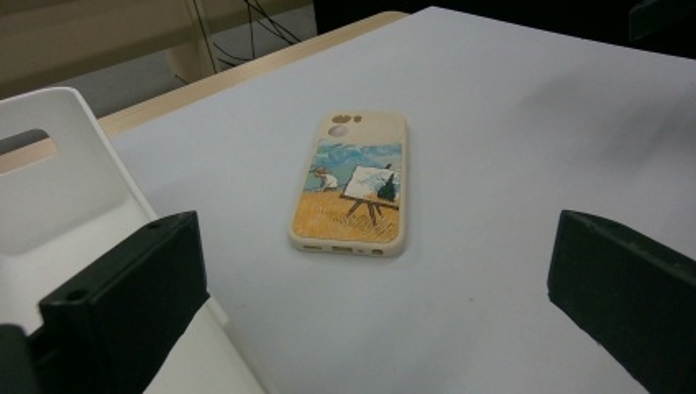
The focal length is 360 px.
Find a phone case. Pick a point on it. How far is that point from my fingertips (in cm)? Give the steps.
Where the fingertips would meet: pixel (378, 220), depth: about 11.4 cm
Phone case: pixel (348, 220), depth: about 25.2 cm
Forward = object depth - fingertip depth = 25.2 - 11.4 = 13.8 cm
Right of the fingertips: about -0.9 cm
Down from the fingertips: about 0.9 cm
Distance = sqrt(forward^2 + right^2 + down^2) = sqrt(13.8^2 + (-0.9)^2 + 0.9^2) = 13.9 cm
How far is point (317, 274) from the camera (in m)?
0.233
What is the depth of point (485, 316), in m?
0.208
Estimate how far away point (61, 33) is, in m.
1.245
